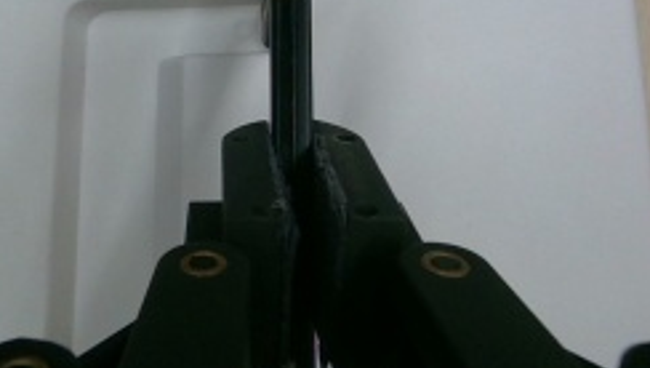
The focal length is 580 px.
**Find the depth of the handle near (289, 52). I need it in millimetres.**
99

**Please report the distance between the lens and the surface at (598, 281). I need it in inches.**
4.8

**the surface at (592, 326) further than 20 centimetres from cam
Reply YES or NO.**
NO

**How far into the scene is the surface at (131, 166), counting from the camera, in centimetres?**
13.2

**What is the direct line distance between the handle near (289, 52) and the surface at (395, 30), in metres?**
0.042

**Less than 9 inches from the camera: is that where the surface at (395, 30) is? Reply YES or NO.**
YES

